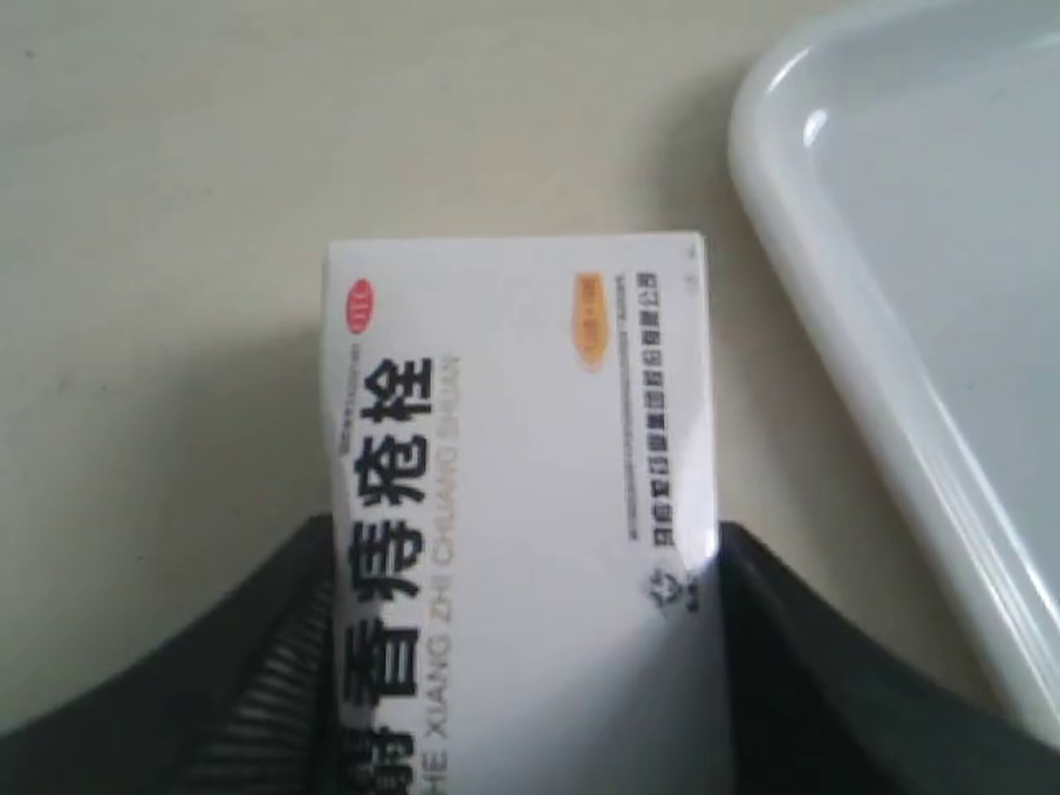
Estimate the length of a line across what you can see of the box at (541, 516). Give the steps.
Real size: about 4.7 cm
Endpoints: (336, 526), (713, 508)
Apparent size = sqrt((713 - 336)^2 + (526 - 508)^2) = 377 px
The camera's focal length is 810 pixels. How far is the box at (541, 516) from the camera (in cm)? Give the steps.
Depth = focal length * real size / apparent size = 810 * 4.7 / 377 = 10.1 cm
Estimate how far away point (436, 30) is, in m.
0.204
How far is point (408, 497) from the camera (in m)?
0.101
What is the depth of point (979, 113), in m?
0.187
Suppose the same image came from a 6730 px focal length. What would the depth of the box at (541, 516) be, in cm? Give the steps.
Depth = focal length * real size / apparent size = 6730 * 4.7 / 377 = 83.9 cm
